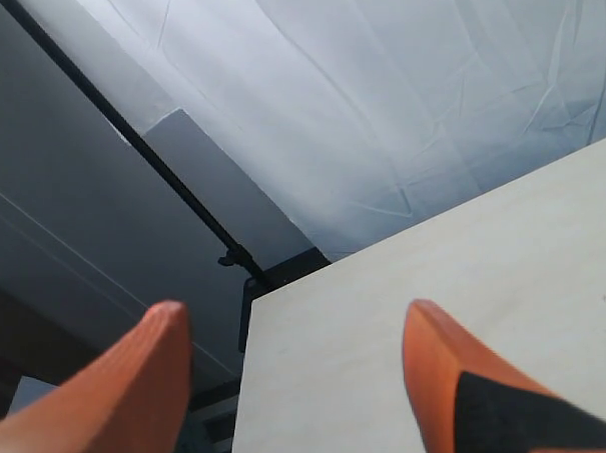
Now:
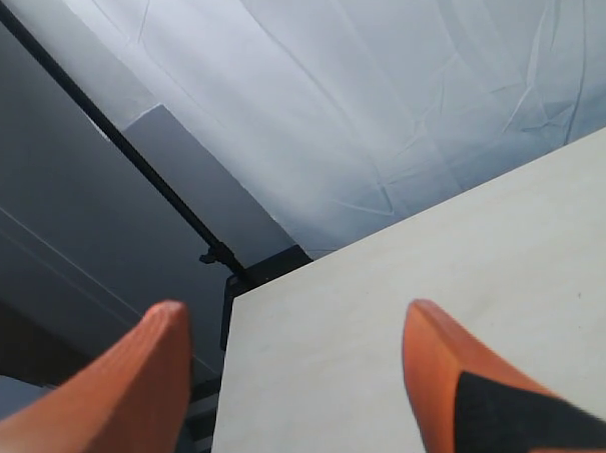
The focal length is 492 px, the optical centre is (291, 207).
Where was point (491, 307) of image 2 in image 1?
[513, 310]
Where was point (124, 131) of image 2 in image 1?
[145, 136]
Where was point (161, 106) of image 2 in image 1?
[180, 110]
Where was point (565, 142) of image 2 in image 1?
[588, 142]
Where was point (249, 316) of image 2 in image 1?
[268, 318]
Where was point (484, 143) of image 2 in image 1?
[504, 144]
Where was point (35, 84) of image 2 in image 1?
[58, 90]
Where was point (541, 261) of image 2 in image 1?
[564, 263]
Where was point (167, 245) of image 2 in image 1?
[186, 248]
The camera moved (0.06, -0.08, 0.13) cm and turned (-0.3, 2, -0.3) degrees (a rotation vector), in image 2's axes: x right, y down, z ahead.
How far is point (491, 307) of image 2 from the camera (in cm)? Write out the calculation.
Same point in image 1: (513, 310)
Lens distortion: small
Corrected for the turn = (513, 310) rotated by (0.3, -2, 0.3) degrees = (492, 307)
Shift in x = 492 − 491 = 1 px, too small to triangulate
Depth ≈ 58.0 cm
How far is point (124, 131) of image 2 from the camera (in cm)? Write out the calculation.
Same point in image 1: (145, 136)
Lens distortion: small
Corrected for the turn = (145, 136) rotated by (0.3, -2, 0.3) degrees = (126, 132)
Shift in x = 126 − 124 = 2 px, too small to triangulate
Depth ≈ 79.9 cm
